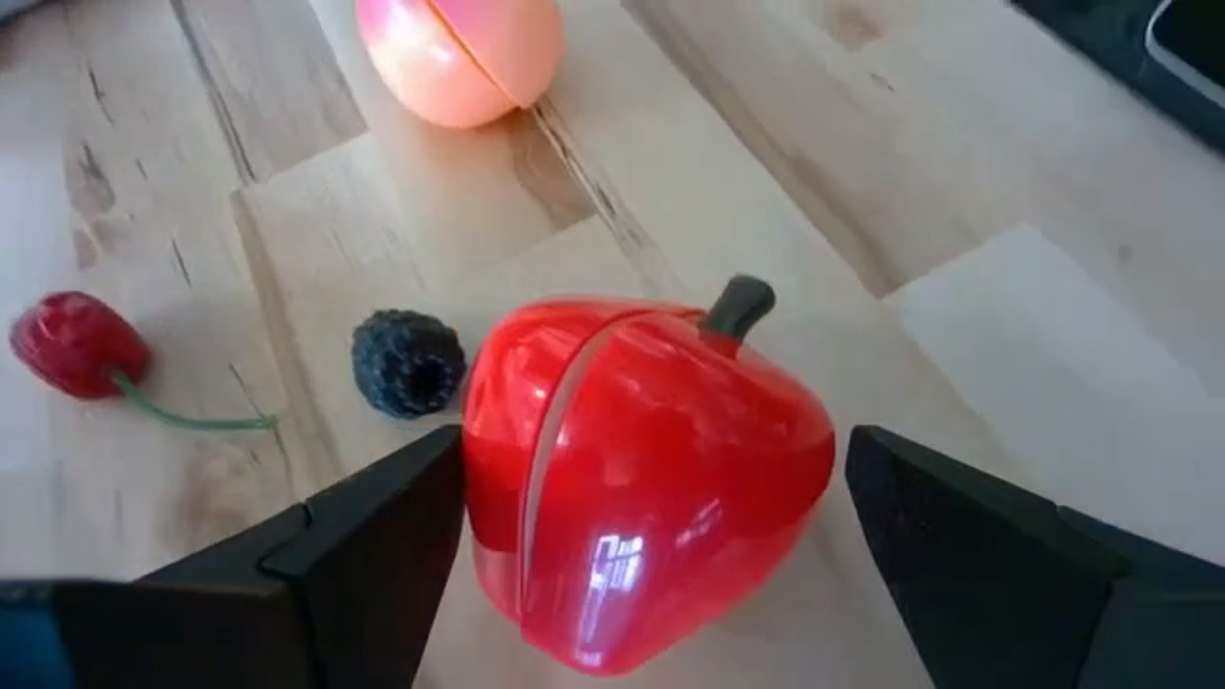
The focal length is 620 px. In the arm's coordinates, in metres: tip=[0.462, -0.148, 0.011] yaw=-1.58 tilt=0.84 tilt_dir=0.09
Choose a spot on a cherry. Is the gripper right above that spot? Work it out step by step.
Cherry: pixel (77, 345)
Going straight down, the gripper lands at: (674, 457)
Error right in the picture ~ -0.132 m
Error up in the picture ~ 0.032 m
Picture right, in the arm's axes = (cos(yaw), sin(yaw)) = (cos(-1.58), sin(-1.58)) = (-0.009, -1.000)
Picture up, in the arm's axes = (-sin(yaw), cos(yaw)) = (1.000, -0.009)
Move = error right * picture right + error up * picture up = -0.132 * (-0.009, -1.000) + 0.032 * (1.000, -0.009) = (0.033, 0.132) m
New position = tip + move = (0.462, -0.148) + (0.033, 0.132) = (0.495, -0.016) m
Length of the move = sqrt(0.033**2 + 0.132**2) = 0.136 m
Lined up (within 0.02 m)? 0.136 >= 0.02, so no
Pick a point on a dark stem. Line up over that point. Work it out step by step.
Dark stem: pixel (737, 309)
Going straight down, the gripper lands at: (674, 457)
Error right in the picture ~ 0.011 m
Error up in the picture ~ 0.014 m
Picture right, in the arm's axes = (cos(yaw), sin(yaw)) = (cos(-1.58), sin(-1.58)) = (-0.009, -1.000)
Picture up, in the arm's axes = (-sin(yaw), cos(yaw)) = (1.000, -0.009)
Move = error right * picture right + error up * picture up = 0.011 * (-0.009, -1.000) + 0.014 * (1.000, -0.009) = (0.014, -0.011) m
New position = tip + move = (0.462, -0.148) + (0.014, -0.011) = (0.476, -0.159) m
Length of the move = sqrt(0.014**2 + (-0.011)**2) = 0.018 m
Lined up to begin with (within 0.02 m)? 0.018 < 0.02, so yes
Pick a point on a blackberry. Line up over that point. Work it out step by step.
Blackberry: pixel (406, 360)
Going straight down, the gripper lands at: (674, 457)
Error right in the picture ~ -0.054 m
Error up in the picture ~ 0.025 m
Picture right, in the arm's axes = (cos(yaw), sin(yaw)) = (cos(-1.58), sin(-1.58)) = (-0.009, -1.000)
Picture up, in the arm's axes = (-sin(yaw), cos(yaw)) = (1.000, -0.009)
Move = error right * picture right + error up * picture up = -0.054 * (-0.009, -1.000) + 0.025 * (1.000, -0.009) = (0.025, 0.054) m
New position = tip + move = (0.462, -0.148) + (0.025, 0.054) = (0.487, -0.094) m
Length of the move = sqrt(0.025**2 + 0.054**2) = 0.060 m
Lined up to begin with (within 0.02 m)? 0.060 >= 0.02, so no
